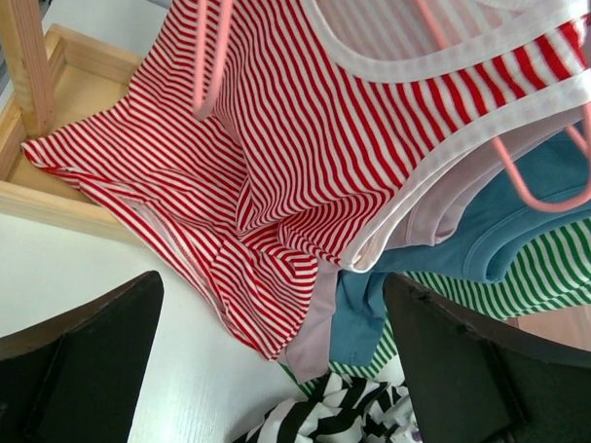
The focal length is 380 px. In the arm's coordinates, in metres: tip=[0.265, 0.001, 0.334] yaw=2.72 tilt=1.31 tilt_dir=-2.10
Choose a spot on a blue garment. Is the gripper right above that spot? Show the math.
Blue garment: pixel (498, 224)
Spot straight below the gripper: (164, 359)
Error right in the picture ≈ 0.228 m
Error up in the picture ≈ 0.098 m
Picture right, in the arm's axes = (cos(yaw), sin(yaw)) = (cos(2.72), sin(2.72)) = (-0.912, 0.409)
Picture up, in the arm's axes = (-sin(yaw), cos(yaw)) = (-0.409, -0.912)
Move = error right × picture right + error up × picture up = 0.228 × (-0.912, 0.409) + 0.098 × (-0.409, -0.912) = (-0.248, 0.004) m
New position = tip + move = (0.265, 0.001) + (-0.248, 0.004) = (0.017, 0.005) m
Distance to move = √((-0.248)² + 0.004²) = 0.248 m
Lined up (within 0.02 m)? 0.248 ≥ 0.02, so no
